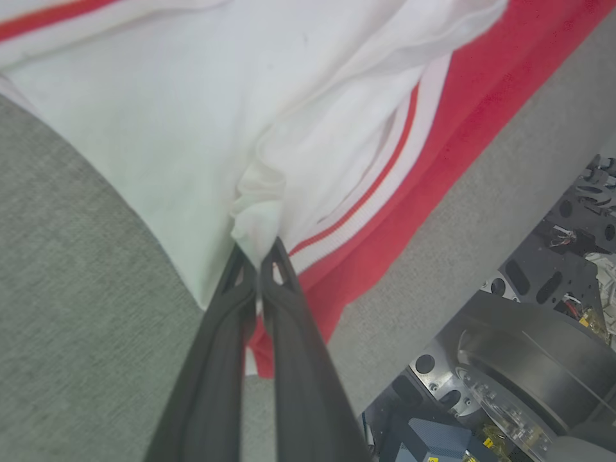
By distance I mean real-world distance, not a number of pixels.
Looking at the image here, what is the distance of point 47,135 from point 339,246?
0.109 metres

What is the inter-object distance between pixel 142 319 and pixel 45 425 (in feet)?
0.175

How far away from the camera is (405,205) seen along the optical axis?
0.135m

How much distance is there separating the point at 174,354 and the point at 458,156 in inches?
5.65

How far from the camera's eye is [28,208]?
9.2cm

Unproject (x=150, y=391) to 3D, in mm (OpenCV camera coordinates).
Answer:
(-61, 63, 117)

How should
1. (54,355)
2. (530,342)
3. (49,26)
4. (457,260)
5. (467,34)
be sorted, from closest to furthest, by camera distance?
(49,26) < (54,355) < (467,34) < (457,260) < (530,342)

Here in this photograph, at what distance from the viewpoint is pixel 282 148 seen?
0.106 meters

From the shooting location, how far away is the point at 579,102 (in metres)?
0.176

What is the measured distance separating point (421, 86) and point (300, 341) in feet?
0.347

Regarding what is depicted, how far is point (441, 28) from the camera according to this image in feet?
0.381

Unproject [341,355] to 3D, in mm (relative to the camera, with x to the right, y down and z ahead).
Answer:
(16, 57, 148)

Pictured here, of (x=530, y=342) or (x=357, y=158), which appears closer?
(x=357, y=158)

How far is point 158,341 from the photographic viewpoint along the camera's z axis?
0.114m

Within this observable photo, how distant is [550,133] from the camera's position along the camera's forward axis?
17.1 centimetres

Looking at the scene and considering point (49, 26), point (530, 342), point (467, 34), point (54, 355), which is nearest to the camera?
point (49, 26)

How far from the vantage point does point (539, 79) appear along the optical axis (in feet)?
0.491

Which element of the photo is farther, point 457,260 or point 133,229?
point 457,260

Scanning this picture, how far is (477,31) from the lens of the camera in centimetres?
12.4

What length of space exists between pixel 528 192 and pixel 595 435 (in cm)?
17.3

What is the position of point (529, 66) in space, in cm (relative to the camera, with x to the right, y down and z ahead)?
(9.9, -7.4, 14.4)

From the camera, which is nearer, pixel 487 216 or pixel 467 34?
pixel 467 34

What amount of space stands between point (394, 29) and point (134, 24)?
0.087 metres
